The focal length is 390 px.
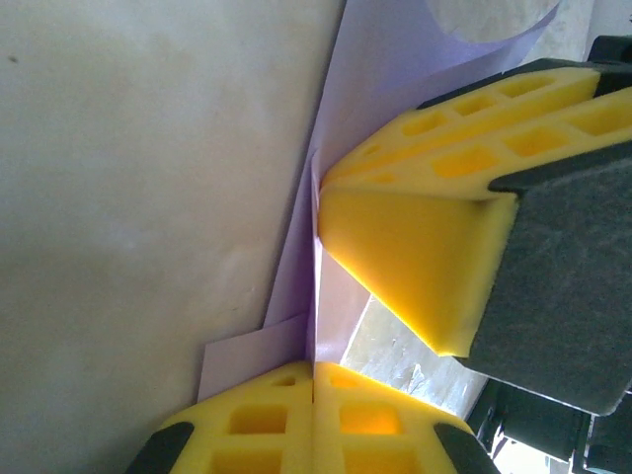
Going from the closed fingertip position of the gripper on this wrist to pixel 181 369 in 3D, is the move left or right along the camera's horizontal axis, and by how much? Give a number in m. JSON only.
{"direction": "left", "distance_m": 0.024}

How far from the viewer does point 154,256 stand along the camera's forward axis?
6.1cm

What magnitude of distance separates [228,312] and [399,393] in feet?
0.121

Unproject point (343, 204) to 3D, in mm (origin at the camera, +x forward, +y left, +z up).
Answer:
(78, -7, 7)

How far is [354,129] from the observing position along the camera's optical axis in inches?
3.81

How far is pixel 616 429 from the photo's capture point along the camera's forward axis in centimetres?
30.1

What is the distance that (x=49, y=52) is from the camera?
0.147ft

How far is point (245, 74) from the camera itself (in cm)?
6.8

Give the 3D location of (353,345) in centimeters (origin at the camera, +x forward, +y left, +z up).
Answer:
(12.1, -1.4, -3.3)

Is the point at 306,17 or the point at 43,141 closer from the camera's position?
the point at 43,141

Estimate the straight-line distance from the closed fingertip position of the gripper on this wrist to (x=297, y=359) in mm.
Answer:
6

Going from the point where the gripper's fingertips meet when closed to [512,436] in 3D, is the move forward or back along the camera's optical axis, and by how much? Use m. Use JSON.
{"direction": "forward", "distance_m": 0.261}

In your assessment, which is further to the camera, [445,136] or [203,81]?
[445,136]

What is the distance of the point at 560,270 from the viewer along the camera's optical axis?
6.0 cm

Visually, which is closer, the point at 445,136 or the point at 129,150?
the point at 129,150

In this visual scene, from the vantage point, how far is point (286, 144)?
0.080 meters

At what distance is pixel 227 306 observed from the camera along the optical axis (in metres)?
0.075

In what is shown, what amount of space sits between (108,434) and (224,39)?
0.066 metres

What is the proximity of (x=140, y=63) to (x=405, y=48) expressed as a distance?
0.082m

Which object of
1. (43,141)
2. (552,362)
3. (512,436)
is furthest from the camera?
(512,436)

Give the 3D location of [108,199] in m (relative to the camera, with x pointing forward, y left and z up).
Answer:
(0.053, 0.028, 0.006)

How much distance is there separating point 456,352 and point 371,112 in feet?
0.207

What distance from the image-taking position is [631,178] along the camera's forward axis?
2.04 inches

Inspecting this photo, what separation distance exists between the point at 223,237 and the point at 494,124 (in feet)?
0.200

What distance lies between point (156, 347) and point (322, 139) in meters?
0.055

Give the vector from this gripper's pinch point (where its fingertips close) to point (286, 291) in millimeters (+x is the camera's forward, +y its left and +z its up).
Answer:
(-5, 6, 23)

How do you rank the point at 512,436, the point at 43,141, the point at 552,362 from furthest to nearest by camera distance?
the point at 512,436, the point at 552,362, the point at 43,141
